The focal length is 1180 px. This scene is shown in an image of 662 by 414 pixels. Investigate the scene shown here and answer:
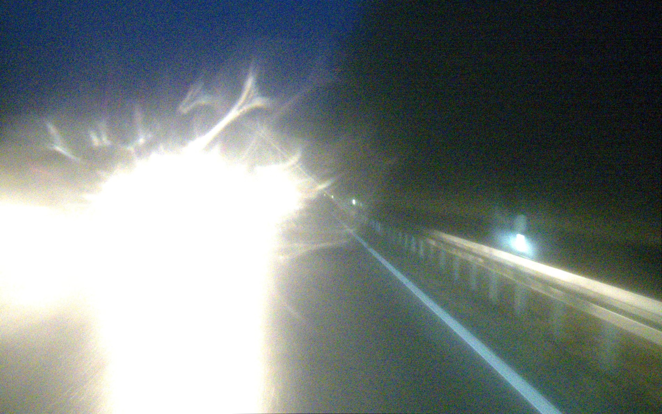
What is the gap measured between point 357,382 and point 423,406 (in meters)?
1.06

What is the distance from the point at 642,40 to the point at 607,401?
1667 centimetres

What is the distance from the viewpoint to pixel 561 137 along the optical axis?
30677 millimetres

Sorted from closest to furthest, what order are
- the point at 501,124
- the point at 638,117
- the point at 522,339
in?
the point at 522,339 < the point at 638,117 < the point at 501,124

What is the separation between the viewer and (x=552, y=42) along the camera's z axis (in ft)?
105

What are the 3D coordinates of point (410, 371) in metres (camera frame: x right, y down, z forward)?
(0.69, 1.40, 9.92)

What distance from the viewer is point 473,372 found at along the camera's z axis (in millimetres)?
10063

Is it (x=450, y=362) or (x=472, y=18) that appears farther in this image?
(x=472, y=18)

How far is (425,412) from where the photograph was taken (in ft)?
26.9

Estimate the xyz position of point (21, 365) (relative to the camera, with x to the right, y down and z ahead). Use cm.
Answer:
(-266, 139, 1021)

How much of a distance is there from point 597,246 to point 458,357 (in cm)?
722

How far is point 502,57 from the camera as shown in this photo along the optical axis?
3912 centimetres

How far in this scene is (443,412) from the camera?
8134 mm

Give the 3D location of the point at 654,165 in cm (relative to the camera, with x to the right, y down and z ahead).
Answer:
(581, -65, 2103)

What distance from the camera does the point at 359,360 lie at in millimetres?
10489

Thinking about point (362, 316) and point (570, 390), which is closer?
point (570, 390)

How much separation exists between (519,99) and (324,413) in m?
28.8

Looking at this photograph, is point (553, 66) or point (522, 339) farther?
point (553, 66)

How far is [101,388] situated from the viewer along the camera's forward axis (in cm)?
859

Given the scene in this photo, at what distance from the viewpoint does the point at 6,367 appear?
9804mm

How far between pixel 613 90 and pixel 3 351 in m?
17.5

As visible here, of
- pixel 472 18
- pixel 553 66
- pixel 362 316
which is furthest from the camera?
pixel 472 18

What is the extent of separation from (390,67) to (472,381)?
39580 millimetres
